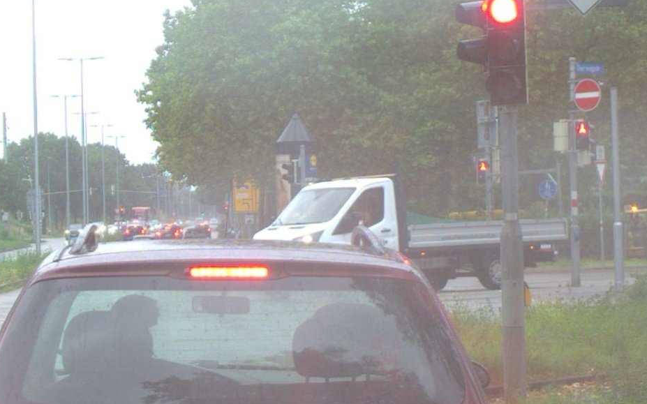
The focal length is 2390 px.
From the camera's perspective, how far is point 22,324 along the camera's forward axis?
243 inches

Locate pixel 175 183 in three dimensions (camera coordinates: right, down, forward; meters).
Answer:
(-0.38, -0.05, 6.08)

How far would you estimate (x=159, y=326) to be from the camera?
616cm

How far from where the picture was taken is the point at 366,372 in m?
6.15

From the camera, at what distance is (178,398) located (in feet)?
20.0

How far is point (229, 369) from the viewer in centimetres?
615

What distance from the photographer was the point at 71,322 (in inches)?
243

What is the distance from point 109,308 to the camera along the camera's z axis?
6.11 meters

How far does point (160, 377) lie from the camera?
20.0ft

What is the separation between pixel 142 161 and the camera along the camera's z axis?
20.0 ft

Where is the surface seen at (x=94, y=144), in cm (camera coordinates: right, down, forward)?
(-59, -15, 611)
